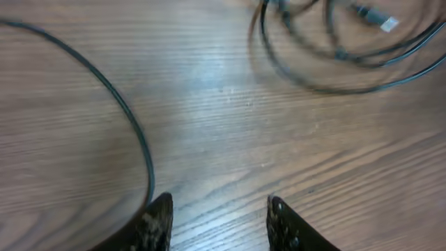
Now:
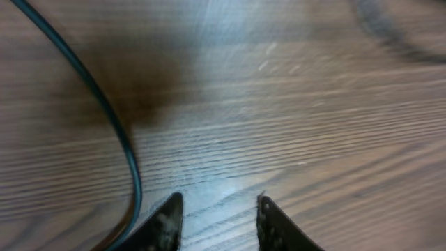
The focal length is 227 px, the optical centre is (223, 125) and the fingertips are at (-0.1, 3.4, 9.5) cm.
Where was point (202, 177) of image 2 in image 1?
[193, 175]
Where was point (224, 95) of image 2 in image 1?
[206, 118]
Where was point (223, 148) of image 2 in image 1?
[207, 154]
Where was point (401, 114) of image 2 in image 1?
[329, 128]
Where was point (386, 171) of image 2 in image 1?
[330, 171]
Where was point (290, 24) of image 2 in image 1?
[243, 75]
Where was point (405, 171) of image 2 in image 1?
[345, 171]
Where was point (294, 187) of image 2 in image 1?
[260, 184]
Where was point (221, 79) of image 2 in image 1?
[204, 109]
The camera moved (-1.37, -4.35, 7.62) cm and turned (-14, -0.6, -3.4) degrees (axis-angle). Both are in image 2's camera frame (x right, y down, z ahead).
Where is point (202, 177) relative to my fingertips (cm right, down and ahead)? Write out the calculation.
In image 1: (193, 175)
Lens distortion: small
Corrected for the turn = (193, 175) rotated by (14, 0.6, 3.4) degrees = (195, 117)
Parallax in y = 117 - 177 = -60 px
Pixels from centre = 117 - 125 = -8 px
Depth = (focal length × move down - pixels from centre × move ahead) / parallax = (227 × (-4.35) - (-8) × 7.62) / (-60) = (-987.45 - (-60.96)) / (-60) = -926.49 / (-60) = 15.4 cm
Right of the camera = (x - centre x) × depth / focal length = (202 - 223) × 15.4 / 227 = -1.4 cm
Down from the camera = (y - centre y) × depth / focal length = (177 - 125) × 15.4 / 227 = 3.5 cm
Offset = (right, down, depth) - fingertips = (-1.4, 3.5, 15.4) - (-0.1, 3.4, 9.5) = (-1.3, 0.1, 5.9) cm
Would closing now pinch that exact spot? no
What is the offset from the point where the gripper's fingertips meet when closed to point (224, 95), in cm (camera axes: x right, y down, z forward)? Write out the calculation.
In image 1: (206, 118)
Lens distortion: small
Corrected for the turn = (206, 118) rotated by (14, 0.6, 3.4) degrees = (210, 60)
Parallax in y = 60 - 95 = -35 px
Pixels from centre = 60 - 125 = -65 px
Depth = (focal length × move down - pixels from centre × move ahead) / parallax = (227 × (-4.35) - (-65) × 7.62) / (-35) = (-987.45 - (-495.3)) / (-35) = -492.15 / (-35) = 14.1 cm
Right of the camera = (x - centre x) × depth / focal length = (224 - 223) × 14.1 / 227 = 0.1 cm
Down from the camera = (y - centre y) × depth / focal length = (95 - 125) × 14.1 / 227 = -1.9 cm
Offset = (right, down, depth) - fingertips = (0.1, -1.9, 14.1) - (-0.1, 3.4, 9.5) = (0.2, -5.3, 4.6) cm
Would closing now pinch that exact spot? no
